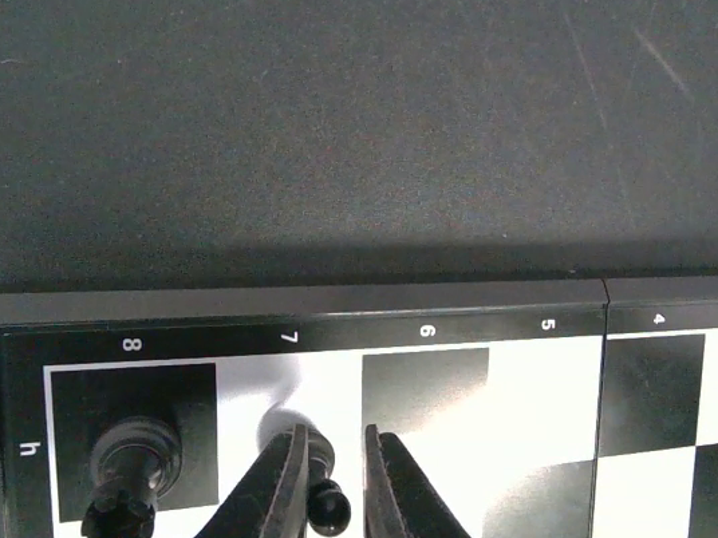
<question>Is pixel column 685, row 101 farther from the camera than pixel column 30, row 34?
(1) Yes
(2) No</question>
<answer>(1) Yes</answer>
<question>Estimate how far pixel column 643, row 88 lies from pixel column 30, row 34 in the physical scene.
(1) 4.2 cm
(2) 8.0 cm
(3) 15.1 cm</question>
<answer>(3) 15.1 cm</answer>
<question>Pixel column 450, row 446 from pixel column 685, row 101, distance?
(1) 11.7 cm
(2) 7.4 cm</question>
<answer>(1) 11.7 cm</answer>
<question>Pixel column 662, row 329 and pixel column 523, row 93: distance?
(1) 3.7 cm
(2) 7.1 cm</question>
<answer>(2) 7.1 cm</answer>
